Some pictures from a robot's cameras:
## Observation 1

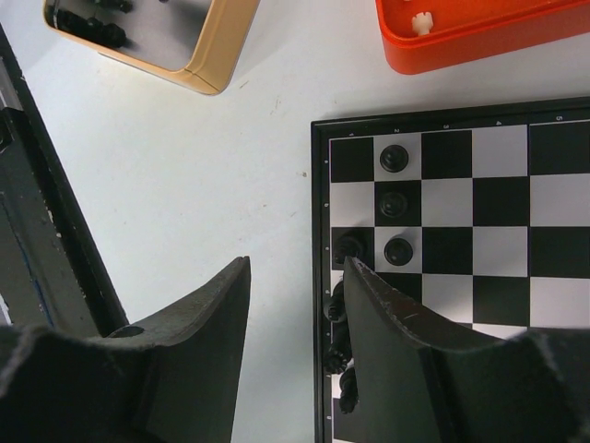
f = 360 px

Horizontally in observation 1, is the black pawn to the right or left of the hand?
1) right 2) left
1)
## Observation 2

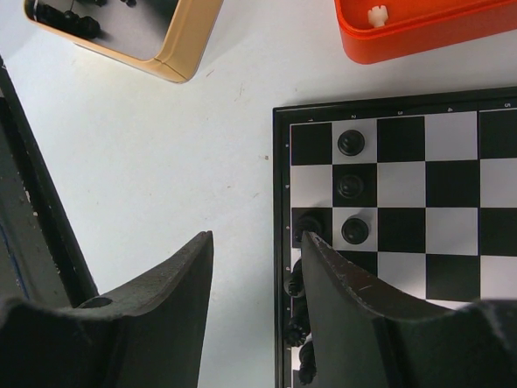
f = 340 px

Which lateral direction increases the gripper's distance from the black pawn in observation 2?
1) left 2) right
1)
